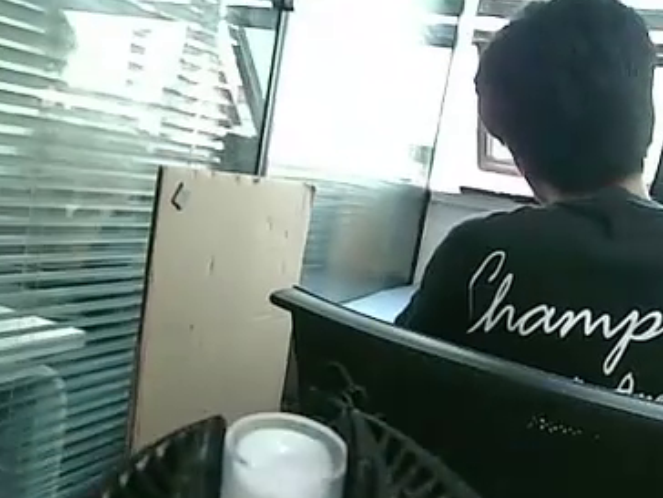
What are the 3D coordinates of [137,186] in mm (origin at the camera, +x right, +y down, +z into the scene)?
(-291, -92, 1236)

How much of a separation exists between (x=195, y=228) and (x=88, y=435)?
36.5cm

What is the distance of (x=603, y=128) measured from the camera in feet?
2.69

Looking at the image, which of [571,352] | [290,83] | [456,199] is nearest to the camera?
[571,352]

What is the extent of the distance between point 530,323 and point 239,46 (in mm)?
800

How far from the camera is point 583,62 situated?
2.681ft

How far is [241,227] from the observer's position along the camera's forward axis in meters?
1.26

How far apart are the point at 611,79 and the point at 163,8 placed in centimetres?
68.2

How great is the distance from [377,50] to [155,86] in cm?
66.7

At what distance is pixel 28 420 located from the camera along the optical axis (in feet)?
3.70

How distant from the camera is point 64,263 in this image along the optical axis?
3.714ft

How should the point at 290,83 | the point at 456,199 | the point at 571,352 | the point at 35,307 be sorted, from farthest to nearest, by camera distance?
the point at 456,199
the point at 290,83
the point at 35,307
the point at 571,352

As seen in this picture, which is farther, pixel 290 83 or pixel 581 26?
pixel 290 83

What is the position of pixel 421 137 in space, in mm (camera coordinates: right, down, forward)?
(222, -273, 2051)

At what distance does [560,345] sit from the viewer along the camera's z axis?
76.3cm

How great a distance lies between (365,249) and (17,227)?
96.0cm

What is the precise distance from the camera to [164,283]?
1127mm

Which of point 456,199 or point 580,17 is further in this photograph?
point 456,199

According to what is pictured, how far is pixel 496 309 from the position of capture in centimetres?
79.7

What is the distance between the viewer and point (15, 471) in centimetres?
112.5

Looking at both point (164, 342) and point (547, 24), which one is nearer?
point (547, 24)

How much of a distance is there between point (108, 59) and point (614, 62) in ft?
2.20

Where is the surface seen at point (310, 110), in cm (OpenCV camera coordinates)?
(-4.0, -26.2, 158.0)
